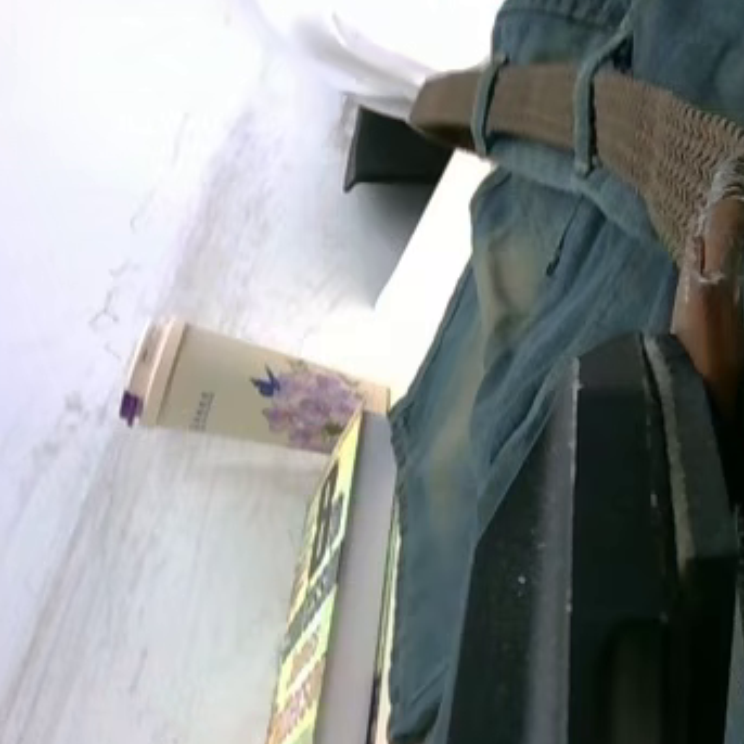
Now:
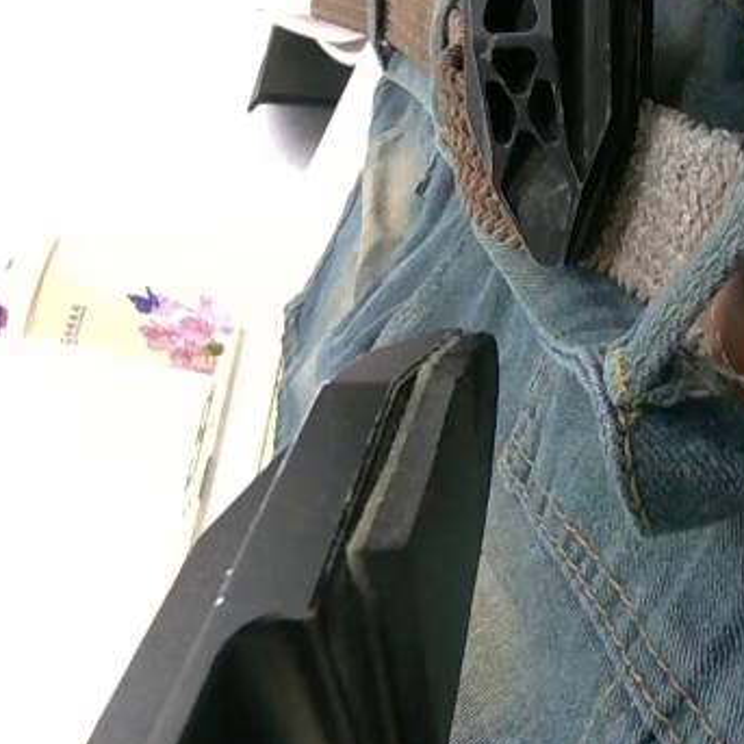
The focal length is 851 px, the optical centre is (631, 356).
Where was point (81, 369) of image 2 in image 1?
[204, 453]
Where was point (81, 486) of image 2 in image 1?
[210, 569]
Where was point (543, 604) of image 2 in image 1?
out of view
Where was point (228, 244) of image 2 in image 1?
[334, 322]
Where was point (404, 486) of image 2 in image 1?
on the gripper
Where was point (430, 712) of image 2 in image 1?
on the gripper
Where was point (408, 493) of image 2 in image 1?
on the gripper
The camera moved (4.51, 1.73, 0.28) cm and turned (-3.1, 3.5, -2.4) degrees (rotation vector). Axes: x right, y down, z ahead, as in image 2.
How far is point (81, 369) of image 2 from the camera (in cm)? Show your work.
Match in image 1: (204, 453)
Lens distortion: too large to triangulate
Depth by eye ≈ 68.3 cm
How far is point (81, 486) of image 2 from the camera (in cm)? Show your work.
Match in image 1: (210, 569)
Lens distortion: too large to triangulate
Depth by eye ≈ 63.6 cm
